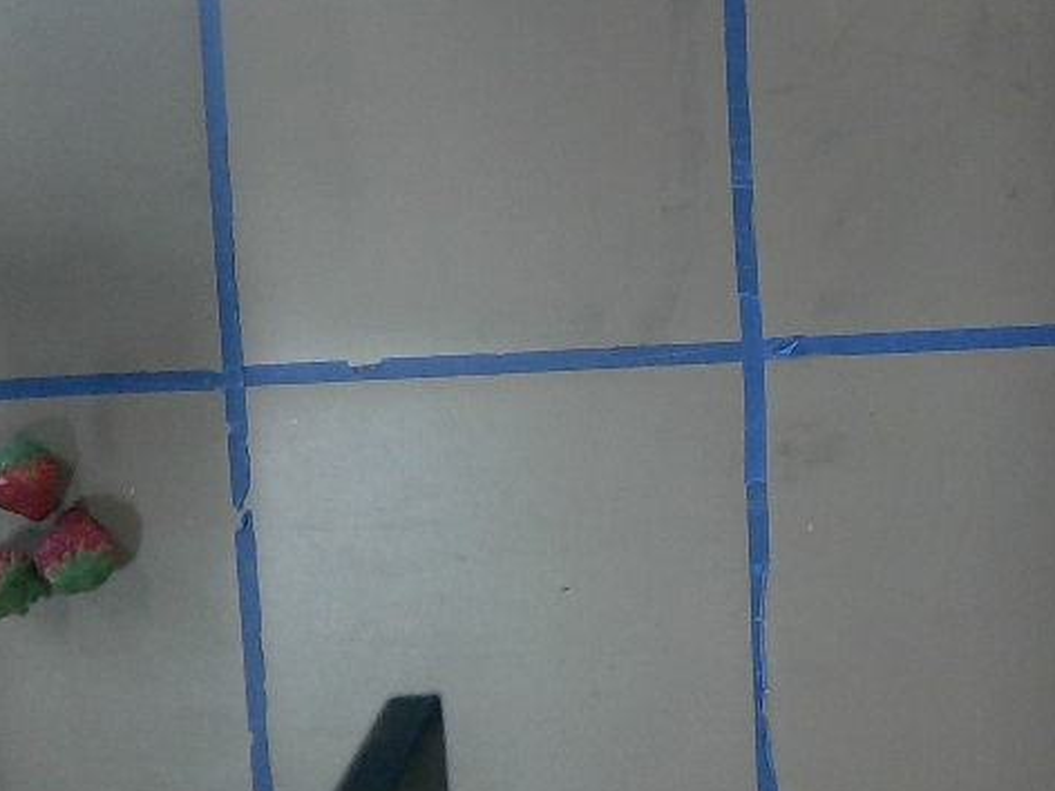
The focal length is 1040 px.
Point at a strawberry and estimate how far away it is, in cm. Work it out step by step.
Pixel: (25, 481)
Endpoints: (12, 509), (36, 442)
Apparent size = √((36 - 12)² + (509 - 442)²) = 71 px
True size ≈ 3.1 cm
Depth = focal length · true size / apparent size = 1040 · 3.1 / 71 = 45.4 cm
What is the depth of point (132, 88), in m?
0.479
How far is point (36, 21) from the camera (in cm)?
47.7
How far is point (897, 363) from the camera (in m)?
0.484
